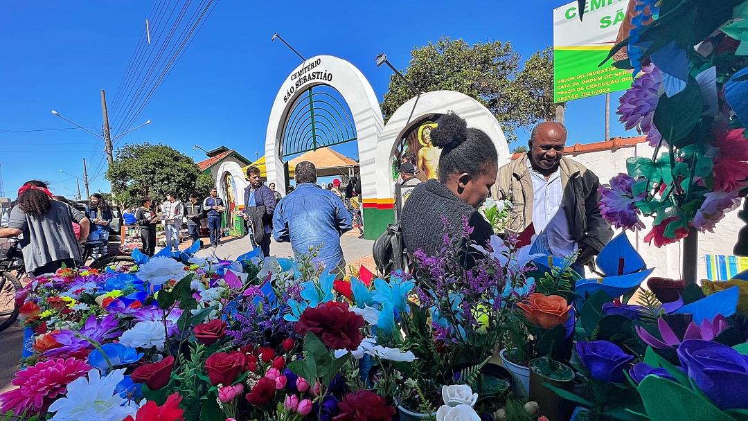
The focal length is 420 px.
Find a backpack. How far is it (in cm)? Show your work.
Position in the image: (390, 251)
Opposite edges: (390, 224), (391, 271)
Span in pixels = sqrt((391 - 390)^2 + (271 - 224)^2) = 47 px
Actual span ≈ 32.9 cm
Depth = focal length * actual span / span in pixels = 420 * 32.9 / 47 = 294.0 cm
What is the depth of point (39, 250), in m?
4.15
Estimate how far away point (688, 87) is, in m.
1.61
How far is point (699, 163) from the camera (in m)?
1.68
